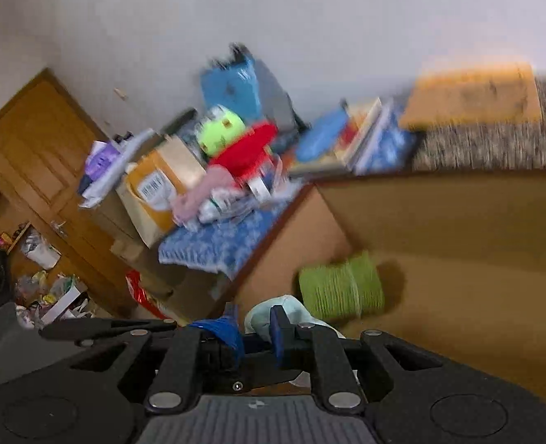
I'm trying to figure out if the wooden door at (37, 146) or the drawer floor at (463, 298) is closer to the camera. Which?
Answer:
the drawer floor
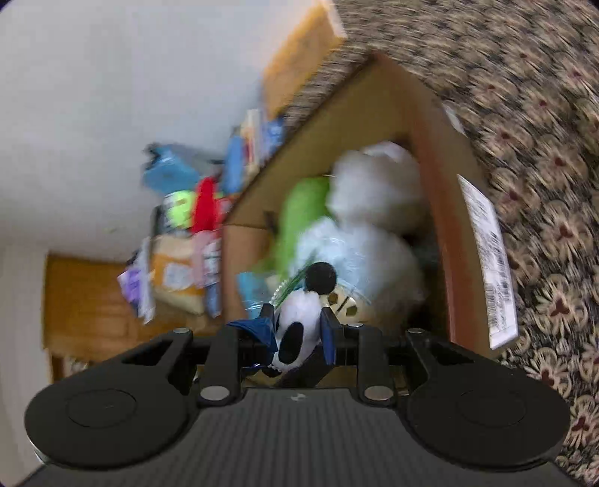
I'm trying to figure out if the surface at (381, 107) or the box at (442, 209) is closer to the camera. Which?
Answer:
the box at (442, 209)
